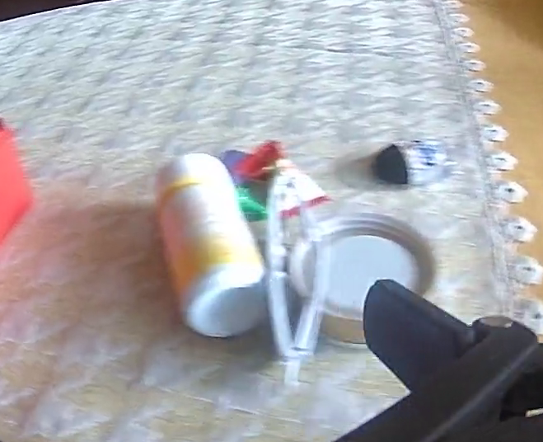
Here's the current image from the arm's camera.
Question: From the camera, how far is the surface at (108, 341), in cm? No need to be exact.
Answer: 31 cm

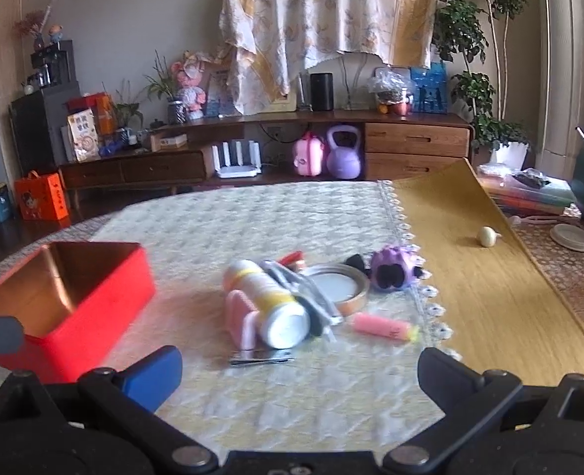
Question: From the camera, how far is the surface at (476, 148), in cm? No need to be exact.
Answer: 153 cm

